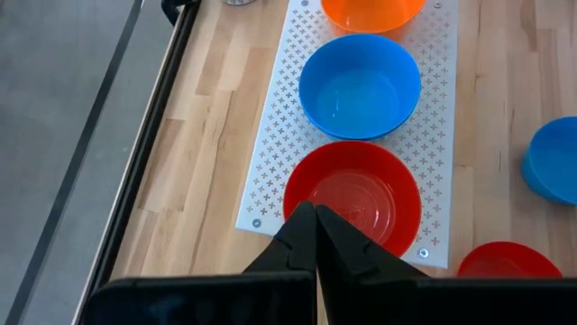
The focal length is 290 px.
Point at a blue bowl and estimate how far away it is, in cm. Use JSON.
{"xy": [359, 84], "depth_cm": 33.3}
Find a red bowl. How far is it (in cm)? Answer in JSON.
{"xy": [352, 177], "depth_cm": 29.2}
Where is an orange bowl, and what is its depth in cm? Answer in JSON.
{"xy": [380, 17], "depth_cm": 35.3}
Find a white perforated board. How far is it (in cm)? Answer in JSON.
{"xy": [289, 136], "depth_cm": 34.2}
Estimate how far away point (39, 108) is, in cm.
178.4
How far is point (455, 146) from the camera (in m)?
0.435
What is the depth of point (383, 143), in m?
0.320
